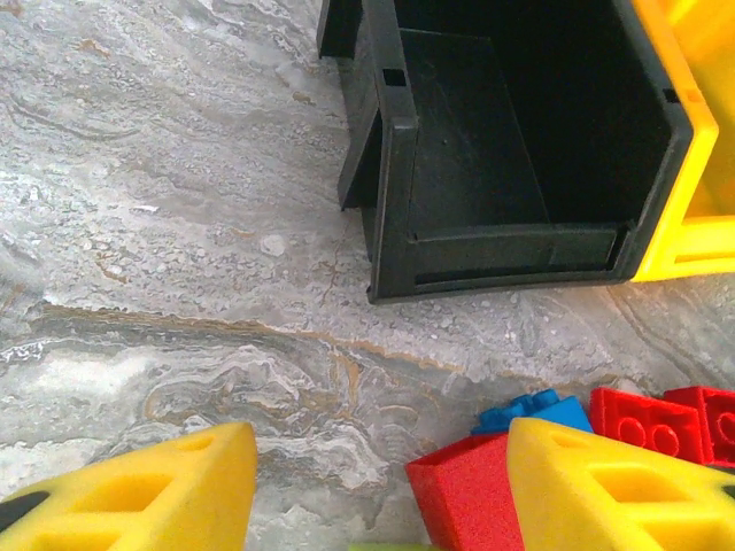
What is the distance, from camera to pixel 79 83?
19.9 cm

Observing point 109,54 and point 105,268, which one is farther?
point 109,54

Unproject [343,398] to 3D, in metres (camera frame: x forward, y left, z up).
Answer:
(0.178, 0.012, -0.048)

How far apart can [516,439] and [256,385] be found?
4.40 inches

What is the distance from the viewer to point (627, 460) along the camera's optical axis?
0.070 m

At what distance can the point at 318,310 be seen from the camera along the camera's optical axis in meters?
0.188

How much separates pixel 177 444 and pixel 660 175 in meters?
0.186

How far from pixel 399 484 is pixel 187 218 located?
5.40 inches

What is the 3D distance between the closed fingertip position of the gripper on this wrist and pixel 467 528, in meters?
0.073

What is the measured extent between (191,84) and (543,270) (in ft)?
0.598

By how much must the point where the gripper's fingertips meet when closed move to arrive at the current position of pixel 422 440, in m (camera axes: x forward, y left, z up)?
(0.087, -0.018, -0.031)

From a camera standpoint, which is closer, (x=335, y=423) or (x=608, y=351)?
(x=335, y=423)

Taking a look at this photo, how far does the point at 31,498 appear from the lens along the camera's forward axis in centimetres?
6.2

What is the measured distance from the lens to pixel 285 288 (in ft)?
0.617

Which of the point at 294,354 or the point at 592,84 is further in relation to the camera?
the point at 592,84

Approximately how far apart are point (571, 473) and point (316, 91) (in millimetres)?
213

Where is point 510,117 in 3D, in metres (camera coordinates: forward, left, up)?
(0.254, -0.078, 0.090)

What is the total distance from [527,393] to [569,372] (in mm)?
25

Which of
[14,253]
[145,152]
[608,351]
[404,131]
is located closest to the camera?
[404,131]

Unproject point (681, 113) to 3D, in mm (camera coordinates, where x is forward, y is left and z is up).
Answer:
(168, -116, 61)

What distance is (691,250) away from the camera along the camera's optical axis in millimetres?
200

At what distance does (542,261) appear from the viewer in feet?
0.599

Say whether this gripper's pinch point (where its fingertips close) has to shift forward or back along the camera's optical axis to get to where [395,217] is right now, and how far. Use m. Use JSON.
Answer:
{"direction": "forward", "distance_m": 0.056}

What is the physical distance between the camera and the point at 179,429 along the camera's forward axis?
0.160m

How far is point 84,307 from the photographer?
16.6 cm

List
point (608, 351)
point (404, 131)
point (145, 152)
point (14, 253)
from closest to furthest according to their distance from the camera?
1. point (404, 131)
2. point (14, 253)
3. point (145, 152)
4. point (608, 351)

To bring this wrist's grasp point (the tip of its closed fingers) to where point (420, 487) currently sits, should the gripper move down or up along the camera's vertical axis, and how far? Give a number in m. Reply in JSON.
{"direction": "down", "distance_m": 0.042}
